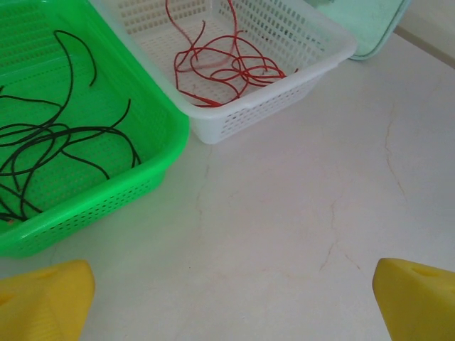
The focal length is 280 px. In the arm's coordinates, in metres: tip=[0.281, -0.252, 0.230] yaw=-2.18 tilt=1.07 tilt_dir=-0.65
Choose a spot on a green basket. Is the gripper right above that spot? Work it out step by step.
Green basket: pixel (75, 199)
Spot straight below the gripper: (215, 334)
Offset right in the picture: about -0.122 m
Offset up in the picture: about 0.087 m
Picture right, in the arm's axes = (cos(yaw), sin(yaw)) = (cos(-2.18), sin(-2.18)) = (-0.572, -0.820)
Picture up, in the arm's axes = (-sin(yaw), cos(yaw)) = (0.820, -0.572)
Move = offset right * picture right + offset up * picture up = -0.122 * (-0.572, -0.820) + 0.087 * (0.820, -0.572) = (0.141, 0.050) m
Target = tip + move = (0.281, -0.252) + (0.141, 0.050) = (0.422, -0.202) m
Length of the move = sqrt(0.141^2 + 0.050^2) = 0.150 m
Lined up (within 0.02 m)? 0.150 >= 0.02, so no
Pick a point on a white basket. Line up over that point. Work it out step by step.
White basket: pixel (291, 33)
Spot straight below the gripper: (215, 334)
Offset right in the picture: about 0.106 m
Offset up in the picture: about 0.401 m
Picture right, in the arm's axes = (cos(yaw), sin(yaw)) = (cos(-2.18), sin(-2.18)) = (-0.572, -0.820)
Picture up, in the arm's axes = (-sin(yaw), cos(yaw)) = (0.820, -0.572)
Move = offset right * picture right + offset up * picture up = 0.106 * (-0.572, -0.820) + 0.401 * (0.820, -0.572) = (0.268, -0.316) m
Target = tip + move = (0.281, -0.252) + (0.268, -0.316) = (0.549, -0.568) m
Length of the move = sqrt(0.268^2 + (-0.316)^2) = 0.414 m
Lined up before the move (within 0.02 m)? 0.414 >= 0.02, so no
